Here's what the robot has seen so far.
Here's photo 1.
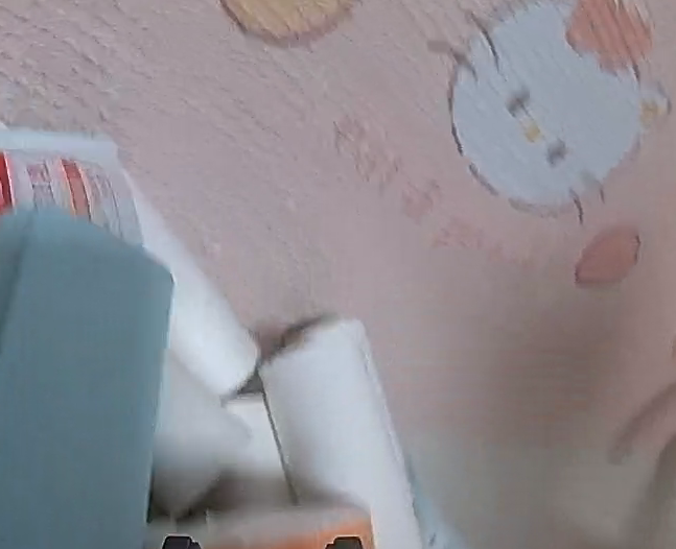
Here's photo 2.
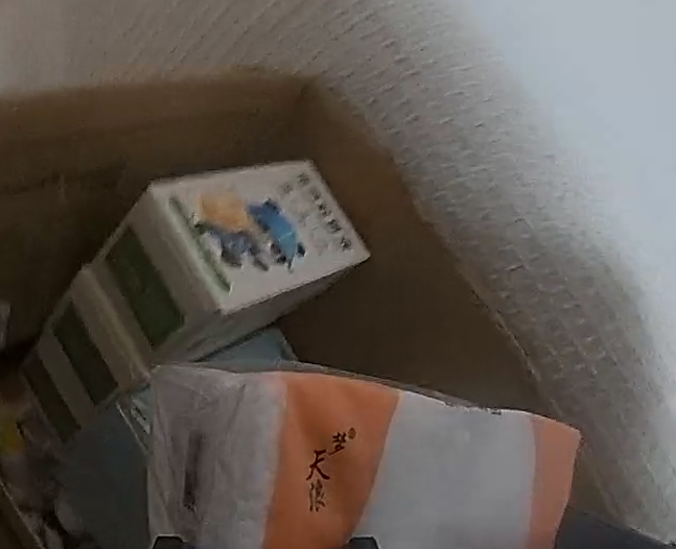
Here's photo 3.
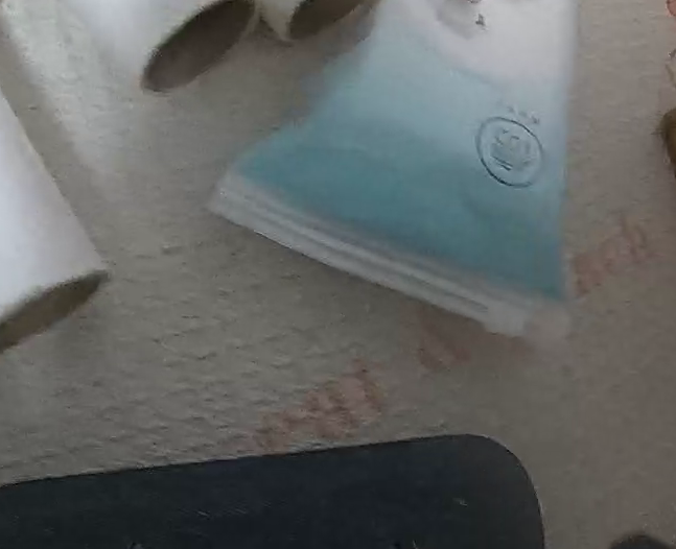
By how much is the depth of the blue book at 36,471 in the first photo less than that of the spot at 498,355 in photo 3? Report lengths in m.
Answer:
0.098 metres
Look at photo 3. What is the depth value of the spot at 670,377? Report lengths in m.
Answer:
about 0.230 metres
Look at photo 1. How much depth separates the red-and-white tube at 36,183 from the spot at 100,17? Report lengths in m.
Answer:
about 0.040 metres
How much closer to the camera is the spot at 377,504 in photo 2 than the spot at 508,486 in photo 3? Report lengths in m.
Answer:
0.055 metres
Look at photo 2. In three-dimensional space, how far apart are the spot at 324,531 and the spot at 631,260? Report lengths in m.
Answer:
about 0.225 metres
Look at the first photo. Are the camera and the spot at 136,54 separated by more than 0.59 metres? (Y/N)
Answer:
N
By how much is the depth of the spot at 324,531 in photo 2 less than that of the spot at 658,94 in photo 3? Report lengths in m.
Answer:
0.153 metres
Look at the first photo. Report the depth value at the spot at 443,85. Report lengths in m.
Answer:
about 0.316 metres
